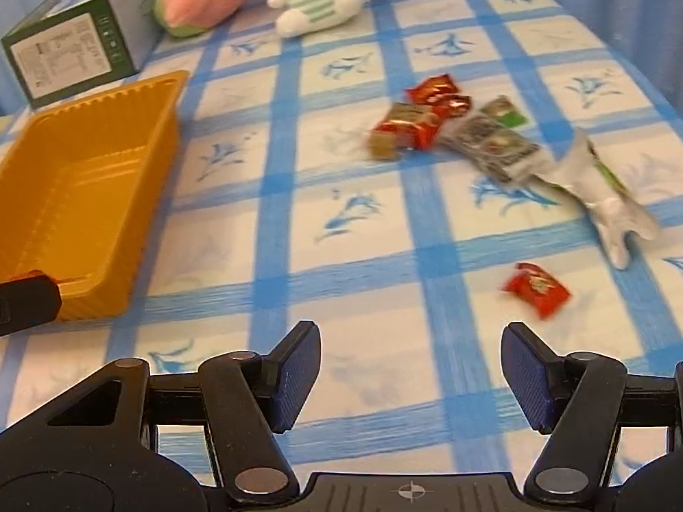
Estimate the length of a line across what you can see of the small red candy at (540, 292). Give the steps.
True size ≈ 3.7 cm
Edges: (513, 271), (561, 308)
Size in pixels = √((561 - 513)² + (308 - 271)²) = 61 px
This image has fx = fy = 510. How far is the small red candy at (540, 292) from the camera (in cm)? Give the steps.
Distance = focal length · true size / size in pixels = 510 · 3.7 / 61 = 30.9 cm
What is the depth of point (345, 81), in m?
0.51
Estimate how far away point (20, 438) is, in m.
0.05
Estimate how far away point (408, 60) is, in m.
0.52
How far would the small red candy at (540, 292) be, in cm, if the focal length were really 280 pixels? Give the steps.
Distance = focal length · true size / size in pixels = 280 · 3.7 / 61 = 17.0 cm
